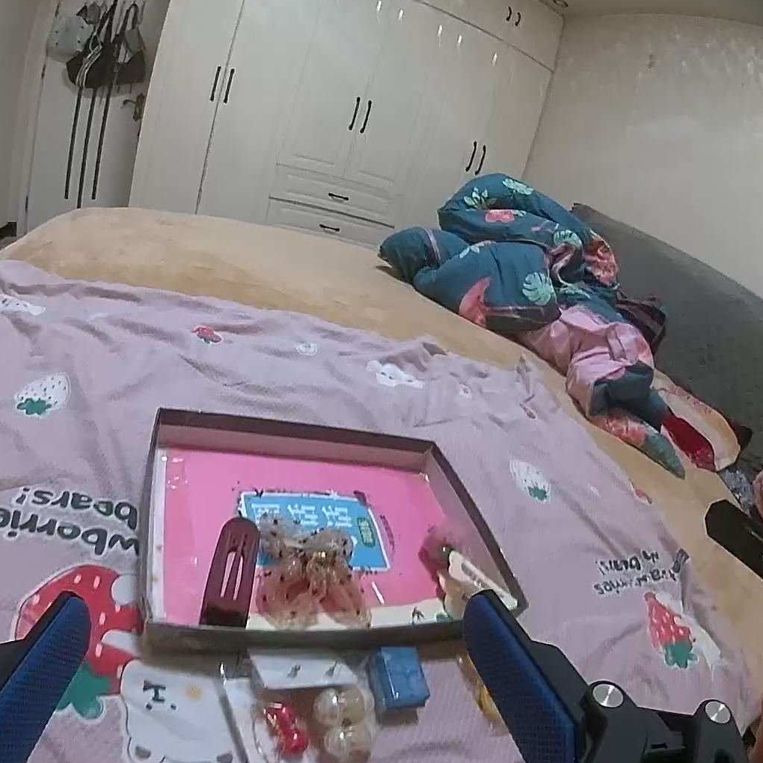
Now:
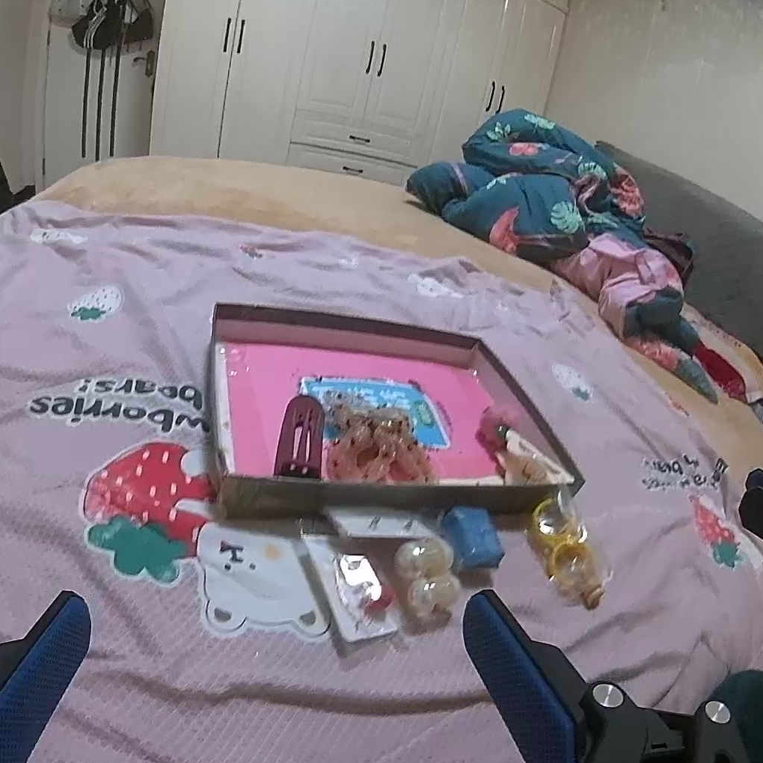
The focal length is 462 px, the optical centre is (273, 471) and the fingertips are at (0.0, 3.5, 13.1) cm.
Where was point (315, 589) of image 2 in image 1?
[233, 732]
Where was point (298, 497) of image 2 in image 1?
[221, 641]
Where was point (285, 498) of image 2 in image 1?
[208, 641]
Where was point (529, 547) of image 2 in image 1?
[462, 677]
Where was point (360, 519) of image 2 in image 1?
[281, 666]
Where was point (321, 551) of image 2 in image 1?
[240, 696]
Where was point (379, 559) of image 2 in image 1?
[298, 704]
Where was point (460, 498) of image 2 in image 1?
[388, 638]
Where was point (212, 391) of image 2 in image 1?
[147, 509]
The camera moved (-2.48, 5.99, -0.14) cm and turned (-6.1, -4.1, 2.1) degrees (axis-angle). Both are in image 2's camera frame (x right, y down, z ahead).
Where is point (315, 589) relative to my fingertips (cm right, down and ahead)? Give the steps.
Same point in image 1: (233, 732)
Lens distortion: too large to triangulate
Depth by eye ≈ 26.1 cm
Right of the camera ≈ 2.4 cm
Down from the camera ≈ 6.9 cm
Offset = (right, down, depth) − fingertips = (2.4, 6.9, 26.1) − (0.0, 3.5, 13.1) = (2.4, 3.4, 13.0) cm
Between the fingers? no
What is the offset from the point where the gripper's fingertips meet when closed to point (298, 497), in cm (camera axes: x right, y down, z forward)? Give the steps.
Same point in image 1: (221, 641)
Lens distortion: too large to triangulate
Depth by eye ≈ 28.1 cm
Right of the camera = (x − centre x) × depth / focal length = (298 − 273) × 28.1 / 462 = 1.5 cm
Down from the camera = (y − centre y) × depth / focal length = (497 − 471) × 28.1 / 462 = 1.6 cm
Offset = (right, down, depth) − fingertips = (1.5, 1.6, 28.1) − (0.0, 3.5, 13.1) = (1.5, -1.9, 15.0) cm
Between the fingers? no
